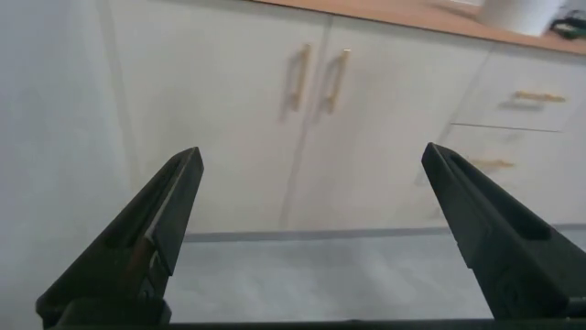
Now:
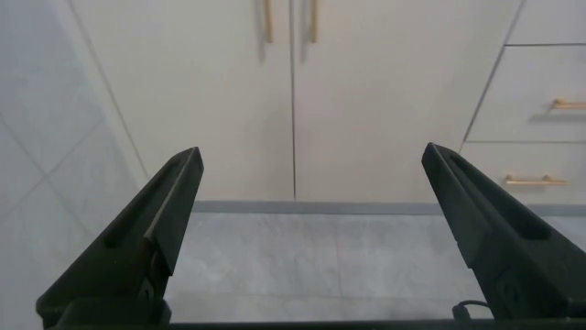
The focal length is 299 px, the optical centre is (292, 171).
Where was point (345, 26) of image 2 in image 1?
[351, 104]
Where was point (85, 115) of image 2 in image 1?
[102, 161]
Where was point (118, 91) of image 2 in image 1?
[135, 137]
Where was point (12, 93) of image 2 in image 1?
[60, 152]
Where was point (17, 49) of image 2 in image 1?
[65, 106]
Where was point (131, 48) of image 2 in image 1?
[162, 102]
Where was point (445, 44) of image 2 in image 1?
[413, 121]
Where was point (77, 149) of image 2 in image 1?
[95, 197]
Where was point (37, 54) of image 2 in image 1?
[76, 109]
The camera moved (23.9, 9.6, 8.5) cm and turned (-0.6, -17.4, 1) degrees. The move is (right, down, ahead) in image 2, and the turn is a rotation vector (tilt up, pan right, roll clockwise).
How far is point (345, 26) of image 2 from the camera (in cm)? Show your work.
Same point in image 1: (351, 104)
Lens distortion: small
With the camera's turn undone = (351, 104) rotated by (0.6, 17.4, -1) degrees = (454, 91)
Parallax in x = 454 - 345 = 109 px
Pixels from centre = 454 - 292 = 162 px
Depth = (focal length * move right - pixels from centre * move ahead) / parallax = (299 * 23.9 - 162 * 8.5) / 109 = (7146.1 - 1377) / 109 = 5769.1 / 109 = 52.9 cm
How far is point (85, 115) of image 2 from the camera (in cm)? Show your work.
Same point in image 1: (102, 161)
Lens distortion: small
With the camera's turn undone = (102, 161) rotated by (0.6, 17.4, -1) degrees = (212, 161)
Parallax in x = 212 - 85 = 127 px
Pixels from centre = 212 - 292 = -80 px
Depth = (focal length * move right - pixels from centre * move ahead) / parallax = (299 * 23.9 - (-80) * 8.5) / 127 = (7146.1 - (-680)) / 127 = 7826.1 / 127 = 61.6 cm
